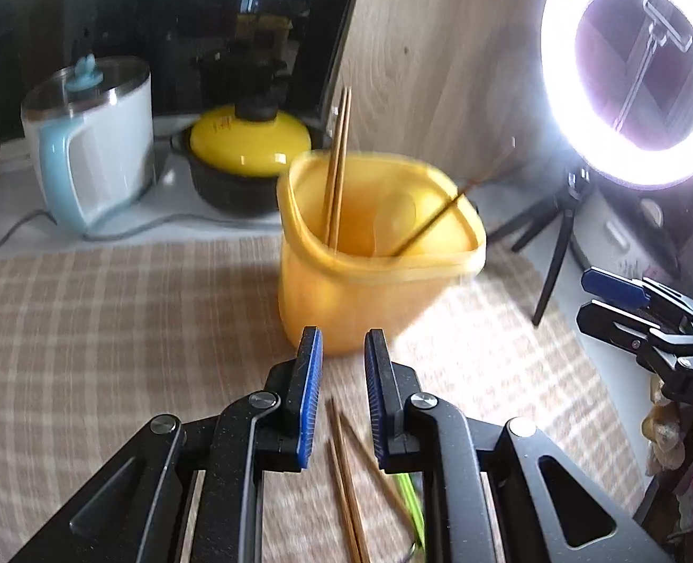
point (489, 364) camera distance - 0.33 metres.
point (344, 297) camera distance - 0.20 metres.
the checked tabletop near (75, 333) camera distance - 0.22 metres.
